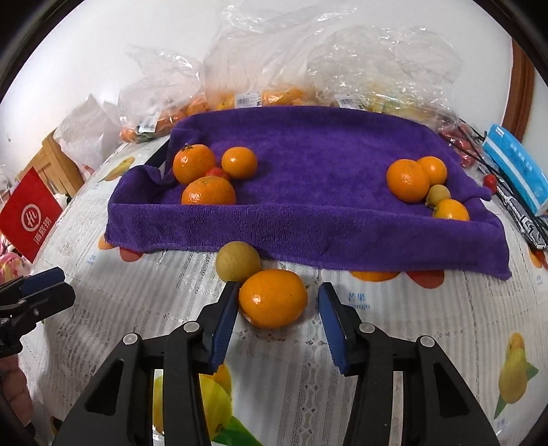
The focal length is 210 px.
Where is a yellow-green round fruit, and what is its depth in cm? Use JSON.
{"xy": [238, 260], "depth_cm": 11.8}
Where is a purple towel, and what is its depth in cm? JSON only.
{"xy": [328, 212], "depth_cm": 11.5}
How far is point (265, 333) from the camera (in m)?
0.112
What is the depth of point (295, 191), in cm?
17.9
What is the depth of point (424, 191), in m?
0.147
